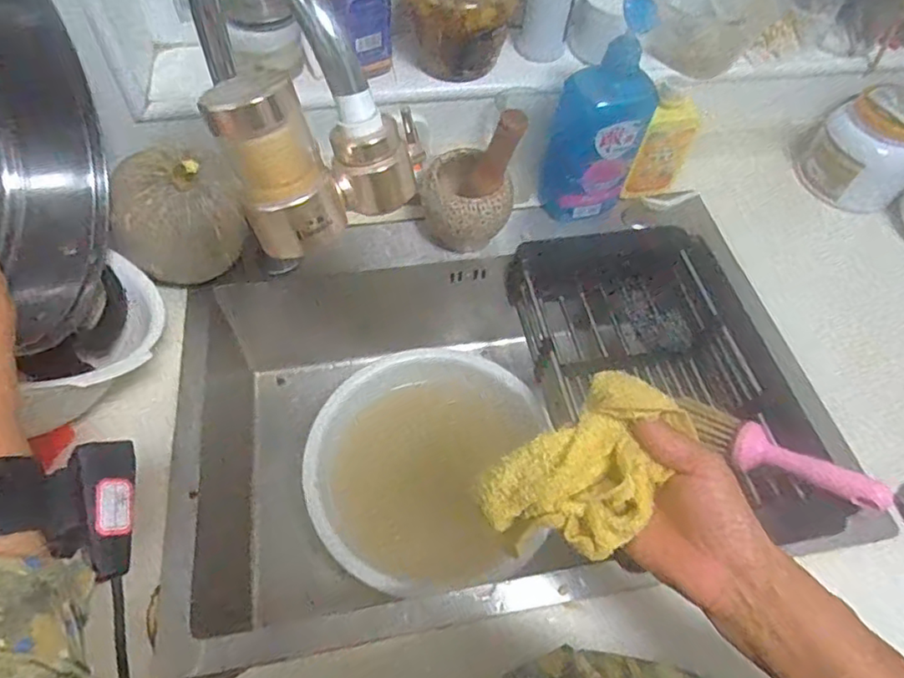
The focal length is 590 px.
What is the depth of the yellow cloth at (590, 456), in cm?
37.3
